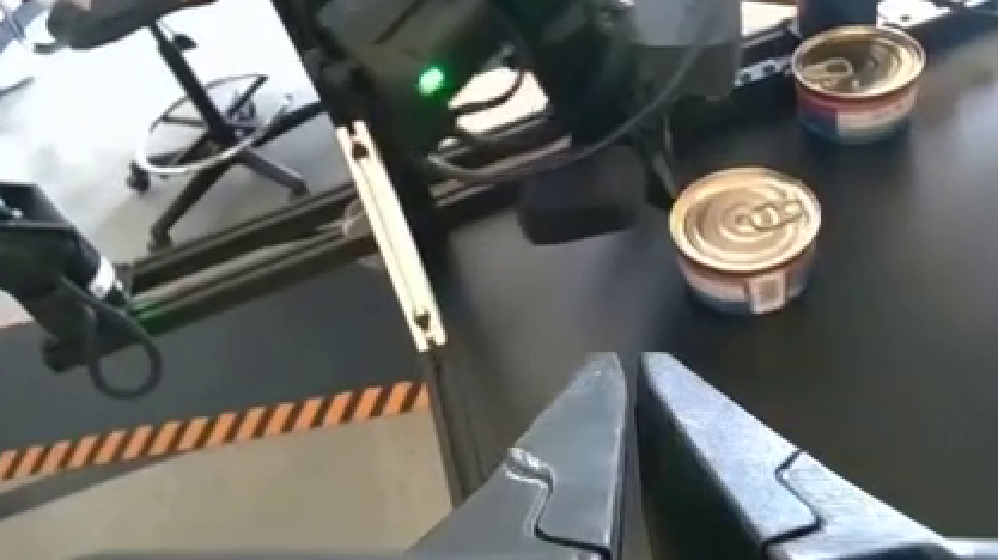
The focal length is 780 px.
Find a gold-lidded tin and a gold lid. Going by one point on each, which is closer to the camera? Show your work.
Gold-lidded tin: at (745, 218), depth ~ 45.8 cm
Gold lid: at (855, 61), depth ~ 55.5 cm
Depths: 45.8 < 55.5
Closer: gold-lidded tin
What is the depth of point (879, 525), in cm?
6.1
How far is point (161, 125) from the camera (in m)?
2.372
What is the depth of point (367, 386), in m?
1.608
